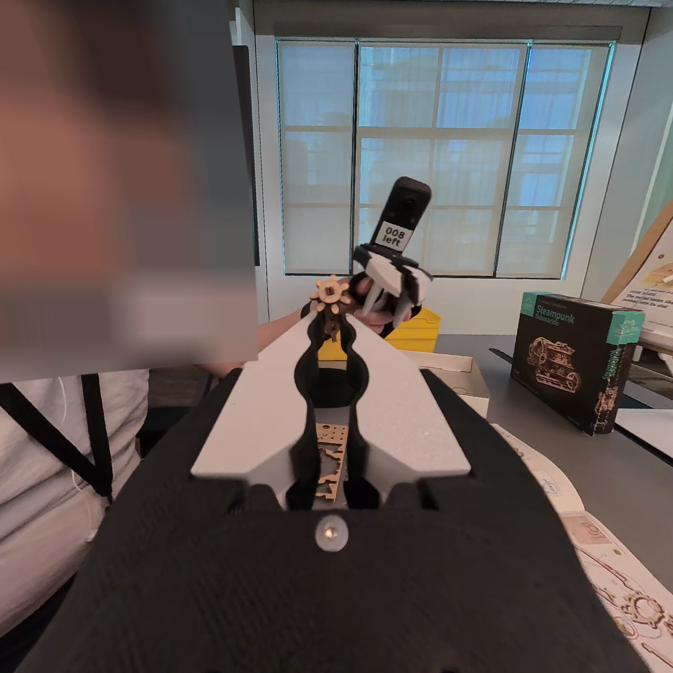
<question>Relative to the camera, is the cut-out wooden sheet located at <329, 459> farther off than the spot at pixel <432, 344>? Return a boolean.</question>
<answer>false</answer>
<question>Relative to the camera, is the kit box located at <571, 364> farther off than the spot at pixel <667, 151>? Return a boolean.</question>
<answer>false</answer>
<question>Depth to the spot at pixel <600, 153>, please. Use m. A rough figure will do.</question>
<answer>About 2.70 meters.</answer>
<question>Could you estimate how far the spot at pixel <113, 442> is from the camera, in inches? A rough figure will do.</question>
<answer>The camera is 14 inches from the spot at pixel <113, 442>.</answer>
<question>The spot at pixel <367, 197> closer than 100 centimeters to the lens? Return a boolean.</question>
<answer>false</answer>
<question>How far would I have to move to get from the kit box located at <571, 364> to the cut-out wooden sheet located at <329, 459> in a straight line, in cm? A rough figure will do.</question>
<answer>I get 37 centimeters.</answer>
